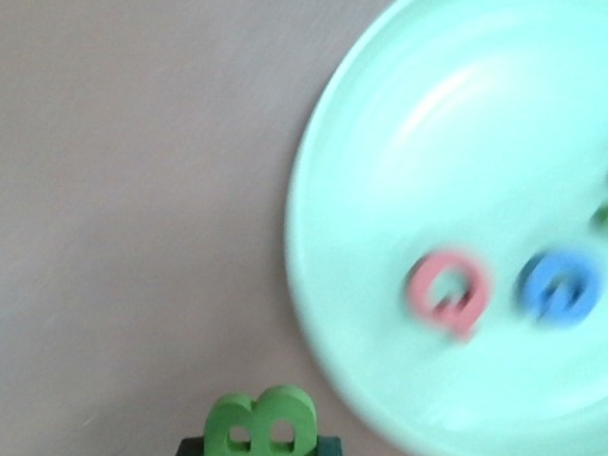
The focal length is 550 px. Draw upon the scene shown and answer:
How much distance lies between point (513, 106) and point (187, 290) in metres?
0.15

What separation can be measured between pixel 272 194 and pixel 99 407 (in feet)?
0.38

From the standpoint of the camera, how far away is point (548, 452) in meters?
0.22

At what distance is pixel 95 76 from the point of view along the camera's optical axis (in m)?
0.21

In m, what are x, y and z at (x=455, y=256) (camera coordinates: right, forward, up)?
(0.060, 0.218, -0.012)

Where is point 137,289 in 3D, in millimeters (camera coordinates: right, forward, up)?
(-68, 219, -25)

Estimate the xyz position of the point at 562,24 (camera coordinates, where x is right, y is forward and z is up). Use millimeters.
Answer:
(98, 213, 77)

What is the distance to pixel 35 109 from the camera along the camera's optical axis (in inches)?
8.28

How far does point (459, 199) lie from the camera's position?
22.0 centimetres

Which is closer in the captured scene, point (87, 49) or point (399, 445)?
point (87, 49)

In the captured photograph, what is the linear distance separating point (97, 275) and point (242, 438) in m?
0.10

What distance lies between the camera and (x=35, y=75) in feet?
0.69

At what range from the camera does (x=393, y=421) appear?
20.5 centimetres

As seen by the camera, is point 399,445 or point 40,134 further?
point 399,445

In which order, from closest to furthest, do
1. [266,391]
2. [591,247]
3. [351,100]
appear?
1. [266,391]
2. [351,100]
3. [591,247]

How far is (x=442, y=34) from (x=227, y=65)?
8.2cm

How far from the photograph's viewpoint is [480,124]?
21.7cm

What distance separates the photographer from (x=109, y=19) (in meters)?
0.21

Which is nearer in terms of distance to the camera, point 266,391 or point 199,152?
point 266,391

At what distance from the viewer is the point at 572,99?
0.716 ft

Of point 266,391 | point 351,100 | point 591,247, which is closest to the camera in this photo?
point 266,391

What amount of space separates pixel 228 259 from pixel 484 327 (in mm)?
110

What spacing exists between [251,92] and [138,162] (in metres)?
0.05
